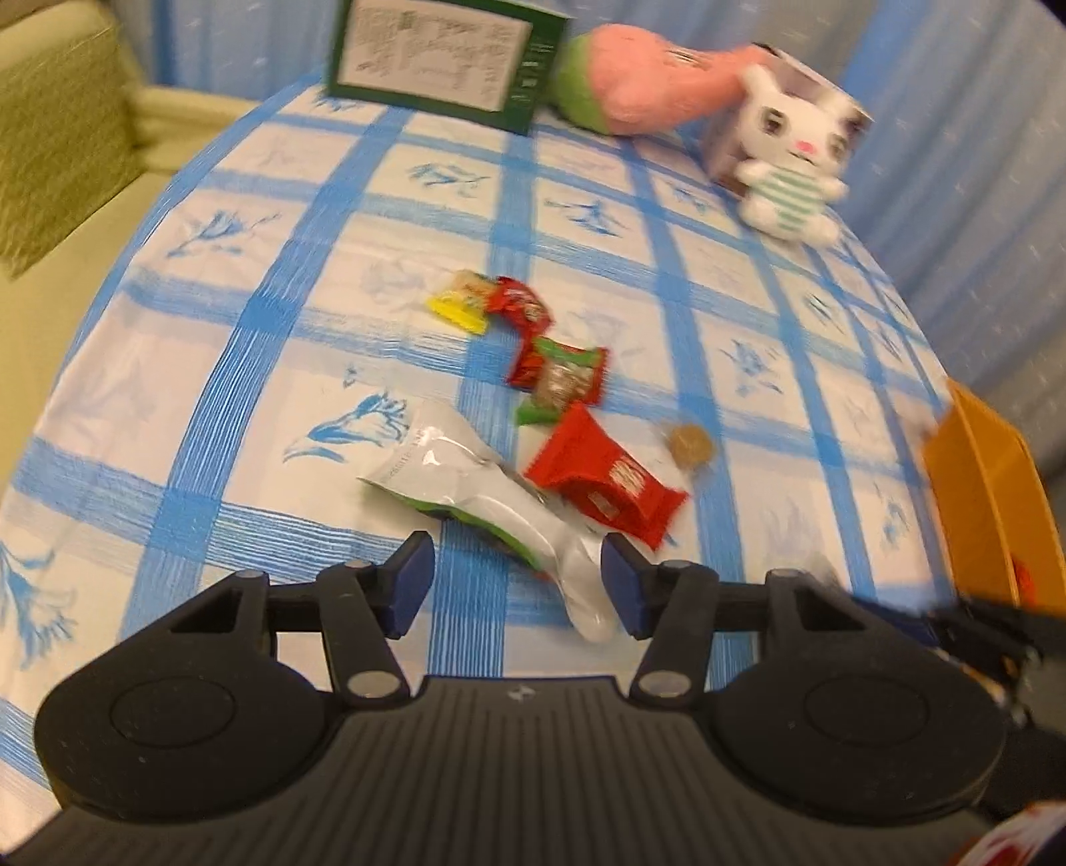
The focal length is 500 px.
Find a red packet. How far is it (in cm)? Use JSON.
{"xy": [608, 483], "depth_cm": 19.3}
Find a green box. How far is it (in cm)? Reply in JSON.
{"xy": [446, 62], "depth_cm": 35.0}
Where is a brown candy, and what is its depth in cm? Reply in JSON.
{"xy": [691, 445], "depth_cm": 24.3}
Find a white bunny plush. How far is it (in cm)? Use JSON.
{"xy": [793, 178], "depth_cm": 40.1}
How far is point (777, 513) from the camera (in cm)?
24.9
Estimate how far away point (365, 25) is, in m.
0.315
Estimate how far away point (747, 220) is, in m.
0.429
